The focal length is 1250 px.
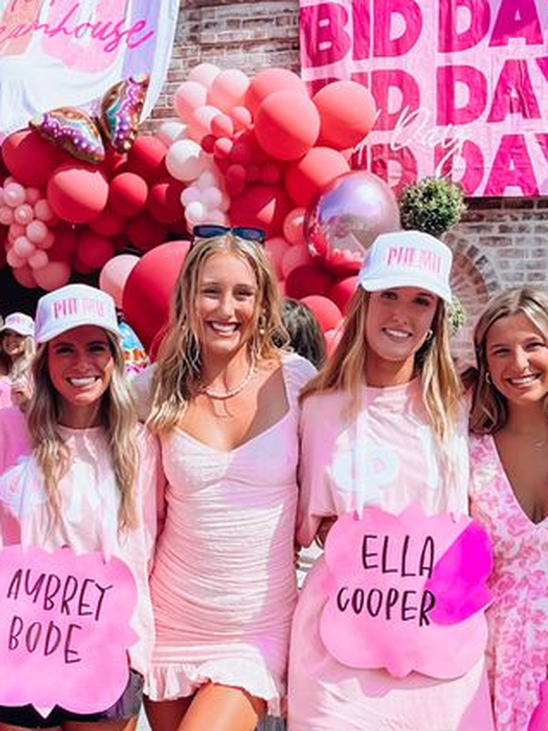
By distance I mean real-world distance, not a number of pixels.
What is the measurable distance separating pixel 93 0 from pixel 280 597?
6.84 metres

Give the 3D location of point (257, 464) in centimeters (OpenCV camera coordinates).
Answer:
(-4, 23, 294)

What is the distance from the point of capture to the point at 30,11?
9.01 meters

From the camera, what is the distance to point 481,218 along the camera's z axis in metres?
8.59

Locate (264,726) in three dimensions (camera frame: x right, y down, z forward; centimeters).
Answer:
(-2, 102, 347)

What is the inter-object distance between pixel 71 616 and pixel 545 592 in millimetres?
1059

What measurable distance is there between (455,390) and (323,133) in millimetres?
5185

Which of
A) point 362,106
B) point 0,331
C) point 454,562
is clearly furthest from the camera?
point 362,106

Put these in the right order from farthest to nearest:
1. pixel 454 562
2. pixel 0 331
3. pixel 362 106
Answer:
pixel 362 106, pixel 0 331, pixel 454 562

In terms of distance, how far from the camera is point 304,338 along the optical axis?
395cm

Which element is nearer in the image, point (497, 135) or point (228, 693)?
point (228, 693)

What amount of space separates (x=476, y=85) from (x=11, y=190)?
306cm

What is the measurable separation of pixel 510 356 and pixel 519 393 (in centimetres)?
9

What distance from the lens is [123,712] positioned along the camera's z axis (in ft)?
9.20

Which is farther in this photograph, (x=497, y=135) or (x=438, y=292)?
(x=497, y=135)

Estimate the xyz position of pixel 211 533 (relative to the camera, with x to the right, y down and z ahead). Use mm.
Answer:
(-147, 396, 2929)

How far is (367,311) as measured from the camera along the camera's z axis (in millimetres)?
2904

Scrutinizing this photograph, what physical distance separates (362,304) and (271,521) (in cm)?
54

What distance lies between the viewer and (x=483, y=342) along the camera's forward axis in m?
2.92

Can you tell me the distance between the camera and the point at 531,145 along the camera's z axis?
8422 millimetres

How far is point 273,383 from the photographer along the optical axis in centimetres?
309

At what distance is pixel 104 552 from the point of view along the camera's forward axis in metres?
2.80

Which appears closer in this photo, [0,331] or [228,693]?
[228,693]
